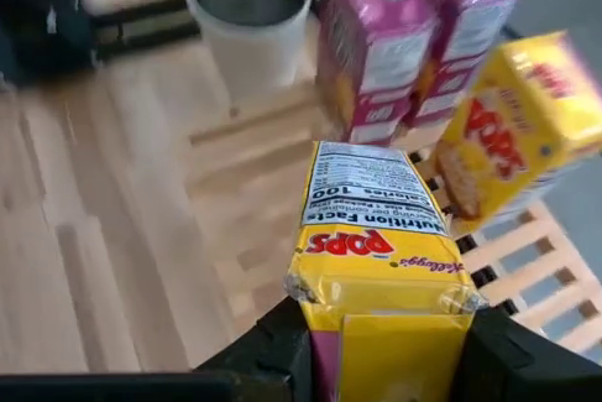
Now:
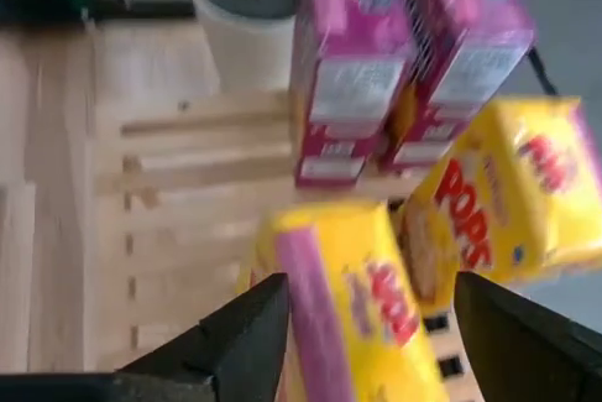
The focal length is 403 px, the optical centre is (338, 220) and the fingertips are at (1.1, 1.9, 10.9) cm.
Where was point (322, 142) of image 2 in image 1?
[367, 111]
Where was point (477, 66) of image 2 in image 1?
[477, 22]
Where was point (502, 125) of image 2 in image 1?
[510, 60]
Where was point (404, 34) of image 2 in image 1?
[426, 9]
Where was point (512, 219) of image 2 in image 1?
[534, 126]
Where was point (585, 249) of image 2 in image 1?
[593, 131]
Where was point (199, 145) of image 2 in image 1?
[256, 140]
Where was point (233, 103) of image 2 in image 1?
[271, 101]
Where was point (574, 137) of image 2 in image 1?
[567, 57]
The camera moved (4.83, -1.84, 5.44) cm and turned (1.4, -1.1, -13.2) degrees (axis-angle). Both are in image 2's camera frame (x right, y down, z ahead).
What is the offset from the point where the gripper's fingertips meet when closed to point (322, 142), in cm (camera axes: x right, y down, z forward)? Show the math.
Match in image 1: (367, 111)
Lens distortion: small
With the camera's turn undone = (367, 111) rotated by (-1.4, 1.1, 13.2) degrees = (397, 132)
Parallax in x = 397 − 322 = 75 px
Pixels from centre = 397 − 338 = 59 px
Depth = (focal length × move right − pixels from centre × move ahead) ÷ parallax = (403 × 4.83 − 59 × 5.44) ÷ 75 = (1946.49 − 320.96) ÷ 75 = 1625.53 ÷ 75 = 21.7 cm
Right of the camera = (x − centre x) × depth ÷ focal length = (322 − 338) × 21.7 ÷ 403 = -0.9 cm
Down from the camera = (y − centre y) × depth ÷ focal length = (142 − 220) × 21.7 ÷ 403 = -4.2 cm
Offset = (right, down, depth) − fingertips = (-0.9, -4.2, 21.7) − (1.1, 1.9, 10.9) = (-2.0, -6.1, 10.8) cm
Between the fingers? no
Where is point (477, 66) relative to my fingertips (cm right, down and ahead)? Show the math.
Match in image 1: (477, 22)
Lens distortion: small
With the camera's turn undone = (477, 22) rotated by (-1.4, 1.1, 13.2) degrees = (525, 70)
Parallax in x = 525 − 477 = 48 px
Pixels from centre = 525 − 338 = 187 px
Depth = (focal length × move right − pixels from centre × move ahead) ÷ parallax = (403 × 4.83 − 187 × 5.44) ÷ 48 = (1946.49 − 1017.28) ÷ 48 = 929.21 ÷ 48 = 19.4 cm
Right of the camera = (x − centre x) × depth ÷ focal length = (477 − 338) × 19.4 ÷ 403 = 6.7 cm
Down from the camera = (y − centre y) × depth ÷ focal length = (66 − 220) × 19.4 ÷ 403 = -7.4 cm
Offset = (right, down, depth) − fingertips = (6.7, -7.4, 19.4) − (1.1, 1.9, 10.9) = (5.6, -9.3, 8.5) cm
Between the fingers? no
